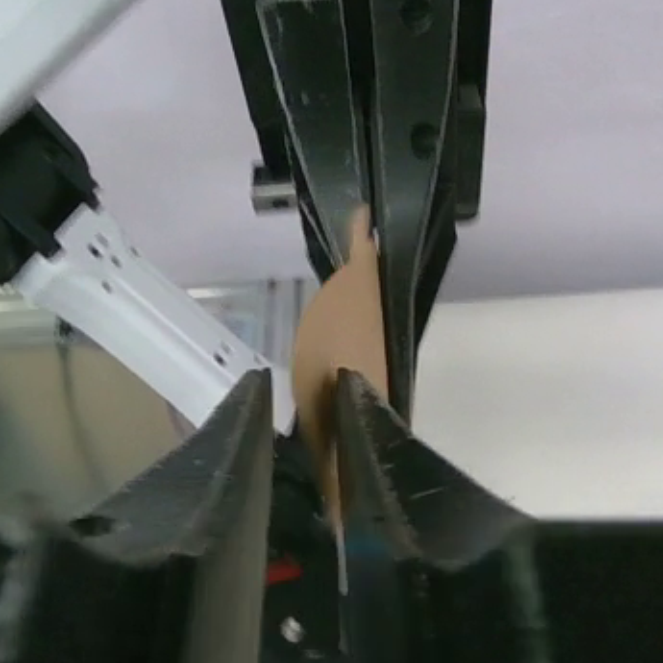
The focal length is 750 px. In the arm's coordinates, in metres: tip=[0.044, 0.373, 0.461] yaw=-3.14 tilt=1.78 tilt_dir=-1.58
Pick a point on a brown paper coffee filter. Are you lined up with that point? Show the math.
Brown paper coffee filter: at (341, 335)
Where the gripper would land if lowered vertically: below the picture
Offset right in the picture ≈ 0.008 m
Offset up in the picture ≈ 0.019 m
Picture right, in the arm's axes = (cos(yaw), sin(yaw)) = (cos(-3.14), sin(-3.14)) = (-1.000, -0.002)
Picture up, in the arm's axes = (-sin(yaw), cos(yaw)) = (0.002, -1.000)
Move = offset right · picture right + offset up · picture up = 0.008 · (-1.000, -0.002) + 0.019 · (0.002, -1.000) = (-0.008, -0.019) m
Target = tip + move = (0.044, 0.373) + (-0.008, -0.019) = (0.036, 0.354) m
Distance to move = √((-0.008)² + (-0.019)²) = 0.021 m
Lined up (within 0.02 m)? 0.021 ≥ 0.02, so no
